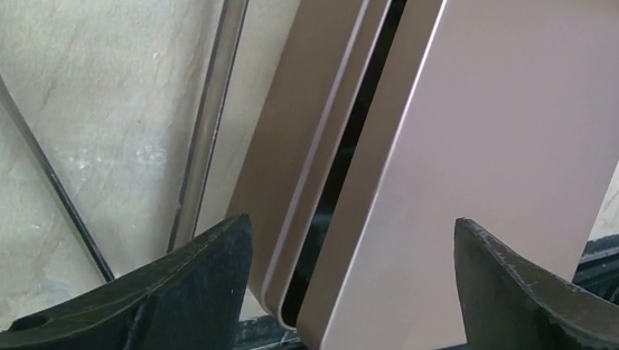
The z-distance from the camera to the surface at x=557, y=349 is 0.062 m.
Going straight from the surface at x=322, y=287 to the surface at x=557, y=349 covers 0.130 m.
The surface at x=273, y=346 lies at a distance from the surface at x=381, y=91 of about 0.180 m.
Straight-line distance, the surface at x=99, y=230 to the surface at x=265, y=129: 0.080 m.
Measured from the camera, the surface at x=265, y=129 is 0.222 m away.
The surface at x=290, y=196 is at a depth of 0.195 m.
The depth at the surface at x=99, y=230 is 0.214 m.
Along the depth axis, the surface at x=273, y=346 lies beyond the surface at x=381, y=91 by 0.116 m.
